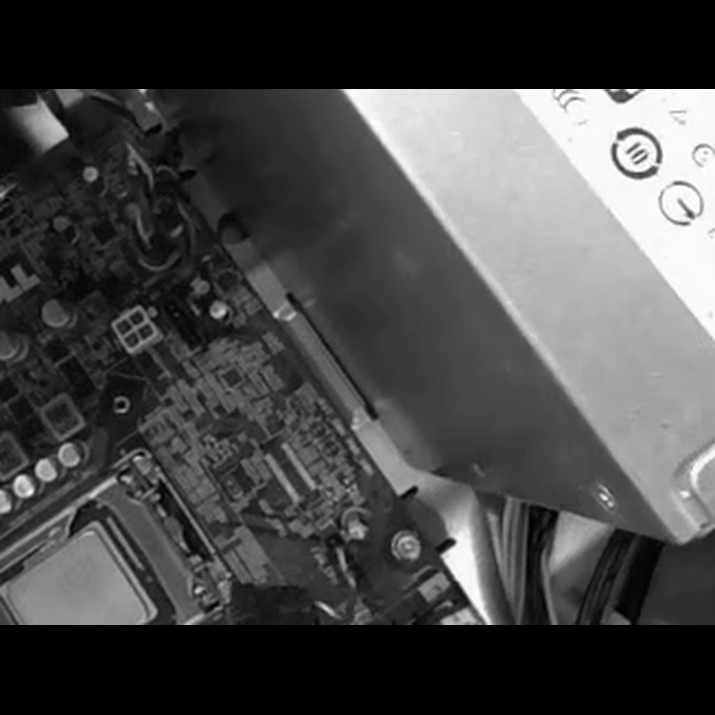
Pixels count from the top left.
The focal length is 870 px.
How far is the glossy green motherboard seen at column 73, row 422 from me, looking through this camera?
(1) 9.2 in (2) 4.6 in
(1) 9.2 in
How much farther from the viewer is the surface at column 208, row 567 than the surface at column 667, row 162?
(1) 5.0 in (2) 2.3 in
(1) 5.0 in
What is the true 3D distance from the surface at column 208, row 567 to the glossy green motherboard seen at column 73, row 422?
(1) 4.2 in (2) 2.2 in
(2) 2.2 in
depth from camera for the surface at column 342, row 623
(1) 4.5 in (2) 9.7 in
(2) 9.7 in
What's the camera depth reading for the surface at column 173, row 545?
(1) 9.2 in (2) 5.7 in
(1) 9.2 in
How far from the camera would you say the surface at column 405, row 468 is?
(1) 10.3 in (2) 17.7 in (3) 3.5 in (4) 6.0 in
(1) 10.3 in
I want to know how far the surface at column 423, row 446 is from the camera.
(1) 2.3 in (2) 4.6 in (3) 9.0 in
(3) 9.0 in
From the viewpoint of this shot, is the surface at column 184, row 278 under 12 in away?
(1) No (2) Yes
(2) Yes
